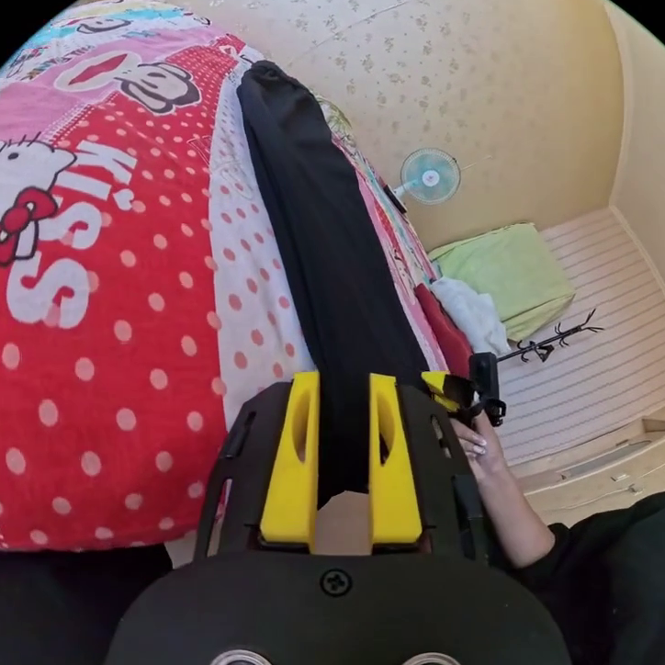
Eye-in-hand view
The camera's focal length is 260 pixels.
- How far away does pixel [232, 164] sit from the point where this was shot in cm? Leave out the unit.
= 20.2
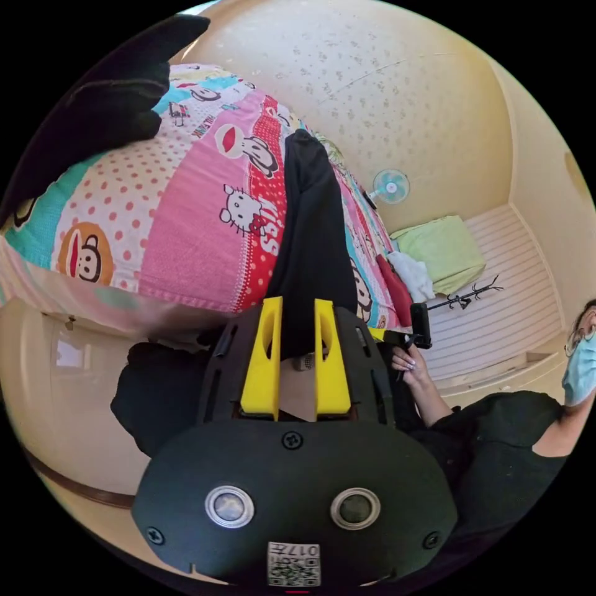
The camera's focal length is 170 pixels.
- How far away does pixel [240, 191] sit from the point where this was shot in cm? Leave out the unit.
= 23.3
